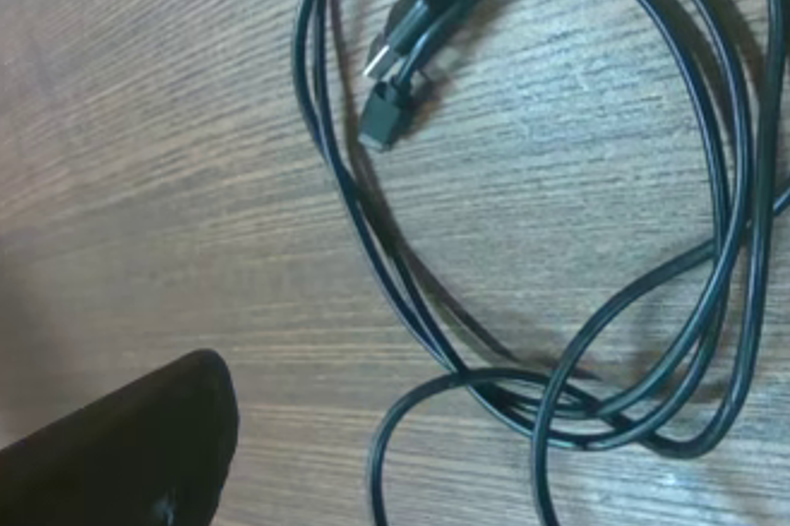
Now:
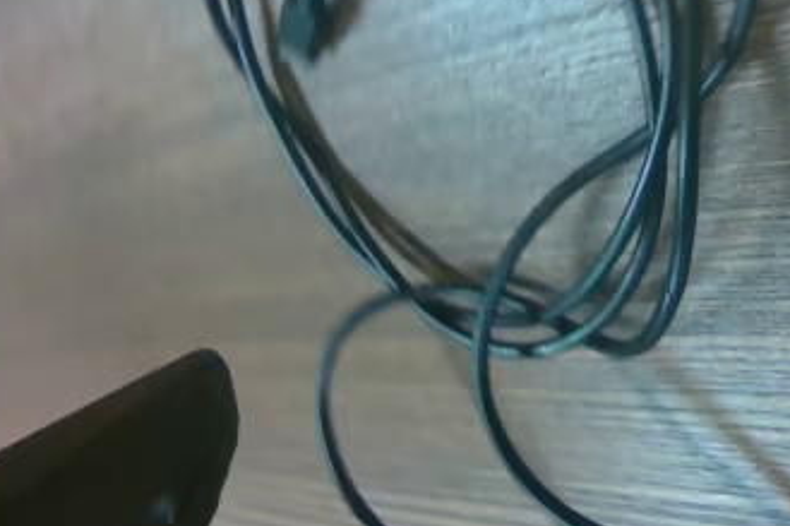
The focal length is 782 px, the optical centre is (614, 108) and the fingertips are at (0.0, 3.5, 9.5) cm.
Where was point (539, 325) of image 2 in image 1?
[595, 419]
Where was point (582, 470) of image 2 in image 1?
out of view
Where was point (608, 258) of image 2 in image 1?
[671, 360]
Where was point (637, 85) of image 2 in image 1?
[706, 201]
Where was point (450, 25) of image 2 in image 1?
[527, 127]
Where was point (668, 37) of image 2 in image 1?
[740, 161]
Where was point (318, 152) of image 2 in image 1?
[385, 231]
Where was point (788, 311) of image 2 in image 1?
out of view
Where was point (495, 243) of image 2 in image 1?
[555, 335]
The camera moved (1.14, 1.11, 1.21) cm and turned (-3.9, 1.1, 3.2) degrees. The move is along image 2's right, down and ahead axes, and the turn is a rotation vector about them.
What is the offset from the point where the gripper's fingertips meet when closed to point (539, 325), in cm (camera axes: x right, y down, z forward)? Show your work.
Same point in image 1: (595, 419)
Lens distortion: small
Without the rotation = (595, 419) rotated by (3.9, -1.1, -3.2) degrees = (596, 360)
Disparity in x = 596 − 539 = 57 px
Pixels from centre = 596 − 614 = -18 px
Depth = (focal length × move right − pixels from centre × move ahead) ÷ disparity = (782 × 1.14 − (-18) × 1.21) ÷ 57 = (891.48 − (-21.78)) ÷ 57 = 913.26 ÷ 57 = 16.0 cm
Right of the camera = (x − centre x) × depth ÷ focal length = (539 − 614) × 16.0 ÷ 782 = -1.5 cm
Down from the camera = (y − centre y) × depth ÷ focal length = (325 − 108) × 16.0 ÷ 782 = 4.4 cm
From the fingertips = (right, down, depth) − fingertips = (-1.5, 4.4, 16.0) − (0.0, 3.5, 9.5) = (-1.5, 0.9, 6.5) cm
Is that point where the fingertips would close? no
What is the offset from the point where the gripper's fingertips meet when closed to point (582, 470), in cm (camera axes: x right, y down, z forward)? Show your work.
Same point in image 1: out of view, so can't triangulate
Depth ≈ 17.6 cm
Right of the camera = (x − centre x) × depth ÷ focal length = (582 − 614) × 17.6 ÷ 782 = -0.7 cm
Down from the camera = (y − centre y) × depth ÷ focal length = (470 − 108) × 17.6 ÷ 782 = 8.1 cm
From the fingertips = (right, down, depth) − fingertips = (-0.7, 8.1, 17.6) − (0.0, 3.5, 9.5) = (-0.7, 4.6, 8.1) cm
Is that point where the fingertips would close? no
